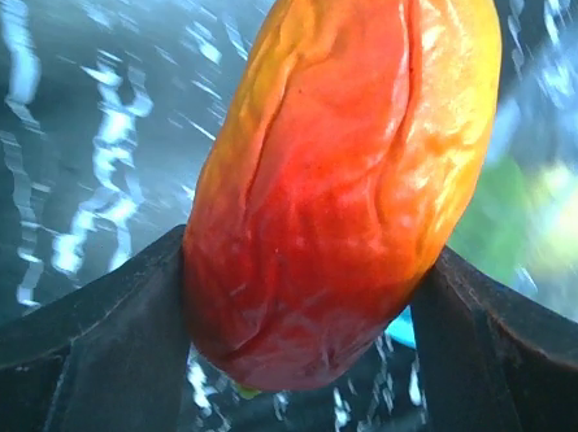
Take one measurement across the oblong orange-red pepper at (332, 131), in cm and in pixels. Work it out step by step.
True span ≈ 5.3 cm
Edges: (237, 92), (472, 189)
Apparent span = √((472 − 237)² + (189 − 92)²) = 254 px
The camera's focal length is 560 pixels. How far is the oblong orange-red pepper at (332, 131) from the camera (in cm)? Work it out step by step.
Depth = focal length × true span ÷ apparent span = 560 × 5.3 ÷ 254 = 11.7 cm
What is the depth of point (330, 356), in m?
0.125
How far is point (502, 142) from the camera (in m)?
0.414
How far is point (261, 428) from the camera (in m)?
0.369
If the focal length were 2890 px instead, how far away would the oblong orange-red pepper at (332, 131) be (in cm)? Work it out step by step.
Depth = focal length × true span ÷ apparent span = 2890 × 5.3 ÷ 254 = 60.3 cm
